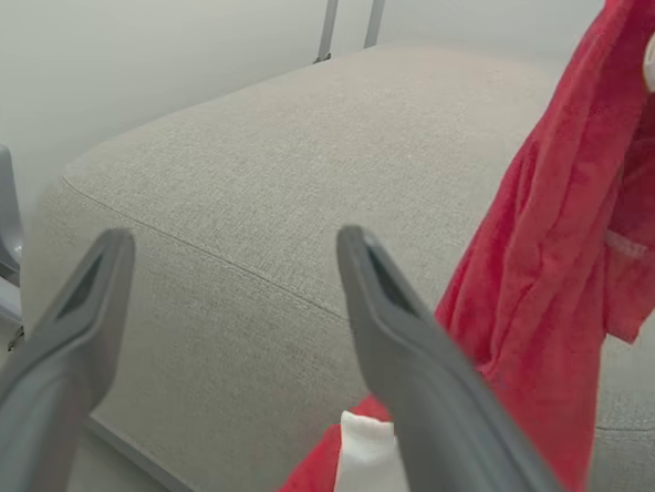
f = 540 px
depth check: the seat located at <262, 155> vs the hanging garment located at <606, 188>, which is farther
The seat.
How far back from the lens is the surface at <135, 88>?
898 mm.
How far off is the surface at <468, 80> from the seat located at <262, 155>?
445 mm.
